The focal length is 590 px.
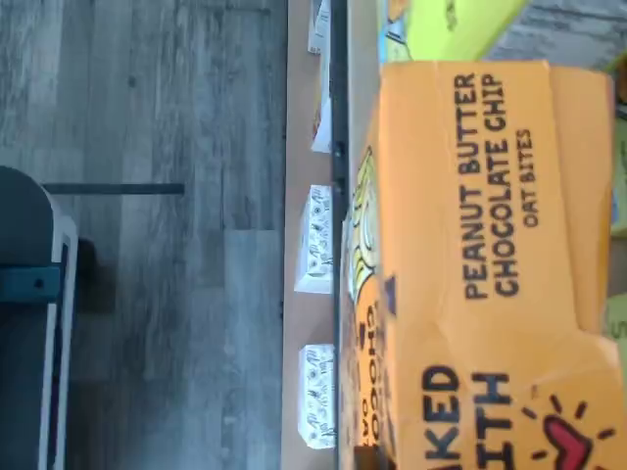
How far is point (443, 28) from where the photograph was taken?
0.217 meters

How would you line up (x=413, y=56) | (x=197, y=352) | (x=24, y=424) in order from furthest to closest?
(x=197, y=352), (x=24, y=424), (x=413, y=56)

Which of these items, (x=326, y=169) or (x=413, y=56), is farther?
(x=326, y=169)

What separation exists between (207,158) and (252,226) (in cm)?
14.5

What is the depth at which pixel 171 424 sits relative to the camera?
927 millimetres

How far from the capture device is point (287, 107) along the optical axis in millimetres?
988

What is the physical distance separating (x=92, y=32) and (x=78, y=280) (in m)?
0.459

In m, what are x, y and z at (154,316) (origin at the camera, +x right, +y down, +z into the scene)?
(-0.271, 0.115, 0.960)

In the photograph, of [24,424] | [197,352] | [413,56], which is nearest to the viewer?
[413,56]

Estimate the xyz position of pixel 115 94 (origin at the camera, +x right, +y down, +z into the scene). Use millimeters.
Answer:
(-360, -263, 1036)

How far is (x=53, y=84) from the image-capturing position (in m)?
1.032

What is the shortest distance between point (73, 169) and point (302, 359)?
1.721 feet

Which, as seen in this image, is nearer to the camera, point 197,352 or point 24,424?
point 24,424

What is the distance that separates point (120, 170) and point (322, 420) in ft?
1.857

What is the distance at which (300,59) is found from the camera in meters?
1.005

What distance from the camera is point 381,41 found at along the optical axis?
294 mm

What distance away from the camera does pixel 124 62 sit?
41.37 inches

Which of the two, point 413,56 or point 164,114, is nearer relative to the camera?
point 413,56

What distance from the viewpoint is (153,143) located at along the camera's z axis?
102.2 centimetres

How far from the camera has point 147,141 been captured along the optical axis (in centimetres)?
102.2

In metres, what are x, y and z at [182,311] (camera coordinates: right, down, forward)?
(-0.227, 0.108, 0.965)

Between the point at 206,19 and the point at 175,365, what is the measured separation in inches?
24.42

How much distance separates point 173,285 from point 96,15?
51.4cm
